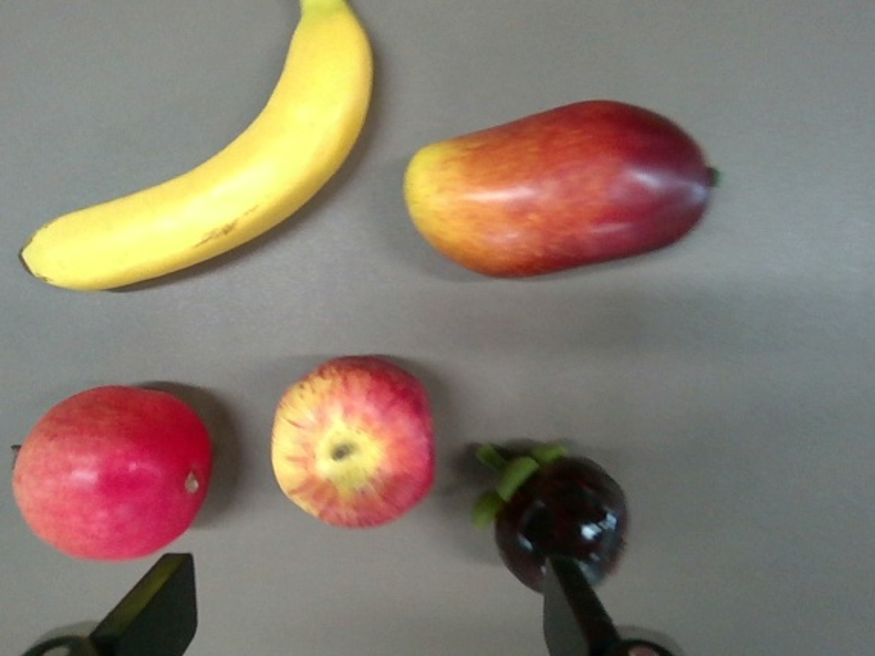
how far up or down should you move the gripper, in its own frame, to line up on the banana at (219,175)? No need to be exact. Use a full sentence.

The up/down move of the end effector in its own frame that lines it up with the banana at (219,175) is 13 cm up.

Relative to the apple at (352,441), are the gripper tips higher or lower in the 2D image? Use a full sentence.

The gripper tips are lower in the 2D image.

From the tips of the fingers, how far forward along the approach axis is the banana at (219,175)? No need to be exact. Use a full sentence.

The forward offset of the banana at (219,175) from the gripper's fingertips along the approach axis is 9 cm.

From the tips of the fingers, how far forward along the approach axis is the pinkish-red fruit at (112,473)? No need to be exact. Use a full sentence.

The forward offset of the pinkish-red fruit at (112,473) from the gripper's fingertips along the approach axis is 7 cm.

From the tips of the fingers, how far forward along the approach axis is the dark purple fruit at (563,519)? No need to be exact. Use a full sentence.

The forward offset of the dark purple fruit at (563,519) from the gripper's fingertips along the approach axis is 8 cm.

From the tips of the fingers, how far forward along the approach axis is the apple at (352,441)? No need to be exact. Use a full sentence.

The forward offset of the apple at (352,441) from the gripper's fingertips along the approach axis is 7 cm.

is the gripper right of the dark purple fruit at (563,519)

No.

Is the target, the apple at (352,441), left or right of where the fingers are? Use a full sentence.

The apple at (352,441) is positioned to the gripper's left.

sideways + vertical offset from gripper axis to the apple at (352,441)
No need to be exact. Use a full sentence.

To center the apple at (352,441) on the tool axis, the gripper moves 1 cm left and 3 cm up.

